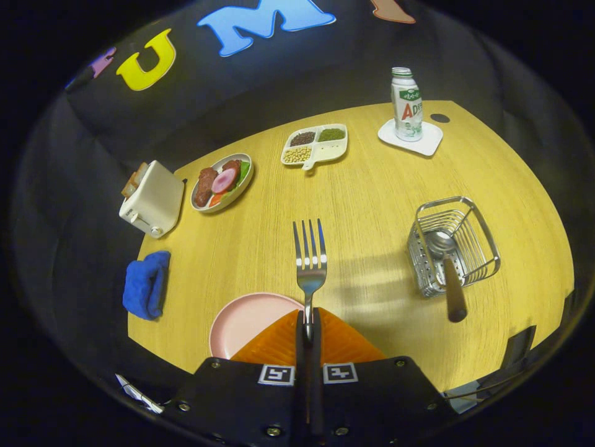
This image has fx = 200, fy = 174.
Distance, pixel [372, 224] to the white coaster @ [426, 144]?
24.1 cm
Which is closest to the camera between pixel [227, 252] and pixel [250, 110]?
Pixel [227, 252] is nearer the lens.
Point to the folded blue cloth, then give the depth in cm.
[147, 284], 32.5 cm
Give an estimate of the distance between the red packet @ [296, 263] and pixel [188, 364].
I don't see a red packet.
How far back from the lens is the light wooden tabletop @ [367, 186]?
The camera is 32.7 cm from the light wooden tabletop @ [367, 186].
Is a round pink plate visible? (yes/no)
Yes.
